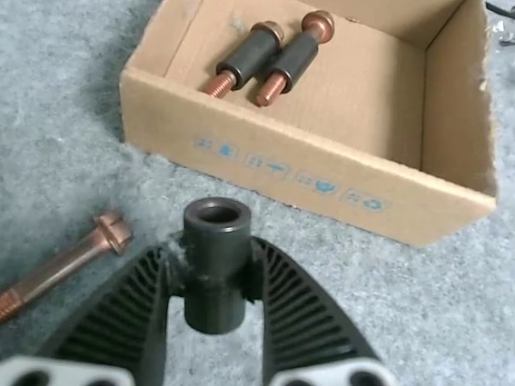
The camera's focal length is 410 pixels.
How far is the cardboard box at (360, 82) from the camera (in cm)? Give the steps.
Actual size ≈ 15.5 cm
Endpoints: (154, 13), (492, 127)
Size in the image = sqrt((492 - 154)^2 + (127 - 13)^2) = 357 px
Distance = focal length * actual size / size in the image = 410 * 15.5 / 357 = 17.8 cm
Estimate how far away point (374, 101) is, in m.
0.24
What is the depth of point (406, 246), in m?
0.20
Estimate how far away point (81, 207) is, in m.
0.17
